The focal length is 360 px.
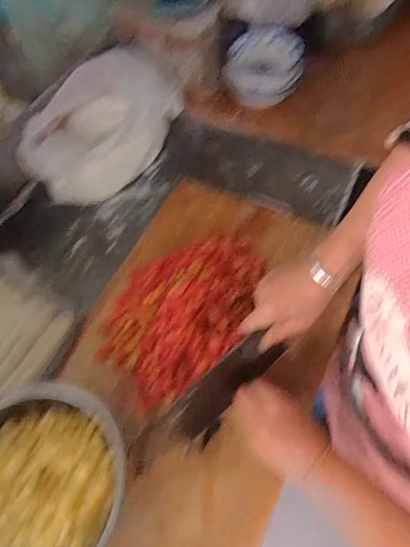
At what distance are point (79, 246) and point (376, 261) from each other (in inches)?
20.38

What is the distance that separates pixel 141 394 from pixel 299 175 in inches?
19.94

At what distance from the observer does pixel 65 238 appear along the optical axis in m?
0.65

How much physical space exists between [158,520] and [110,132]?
0.68 m

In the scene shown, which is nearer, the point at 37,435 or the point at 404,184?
the point at 404,184

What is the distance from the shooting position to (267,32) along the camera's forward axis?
0.74 metres

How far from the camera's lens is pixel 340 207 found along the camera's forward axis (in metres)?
0.67

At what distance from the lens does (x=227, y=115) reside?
2.501ft

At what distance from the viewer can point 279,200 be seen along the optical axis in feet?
2.23

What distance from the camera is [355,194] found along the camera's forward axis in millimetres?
692

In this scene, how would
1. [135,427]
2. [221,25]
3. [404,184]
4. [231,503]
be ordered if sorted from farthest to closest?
[221,25] → [135,427] → [231,503] → [404,184]

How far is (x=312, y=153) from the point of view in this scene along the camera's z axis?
75.2 cm

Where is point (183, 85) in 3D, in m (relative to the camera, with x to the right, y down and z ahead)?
(-0.045, -0.404, 0.776)

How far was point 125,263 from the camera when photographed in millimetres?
617

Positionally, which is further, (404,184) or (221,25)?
(221,25)

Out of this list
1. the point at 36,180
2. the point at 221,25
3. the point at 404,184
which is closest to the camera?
the point at 404,184

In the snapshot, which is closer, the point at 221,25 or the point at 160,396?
the point at 160,396

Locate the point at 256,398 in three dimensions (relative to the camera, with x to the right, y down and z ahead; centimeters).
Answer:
(5.9, 14.4, 41.7)

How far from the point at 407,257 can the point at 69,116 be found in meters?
0.66

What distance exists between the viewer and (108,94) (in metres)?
0.72

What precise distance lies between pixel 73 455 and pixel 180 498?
143mm

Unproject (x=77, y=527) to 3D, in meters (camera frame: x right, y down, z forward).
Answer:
(-0.143, 0.285, 0.405)

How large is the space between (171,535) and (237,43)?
2.834 ft
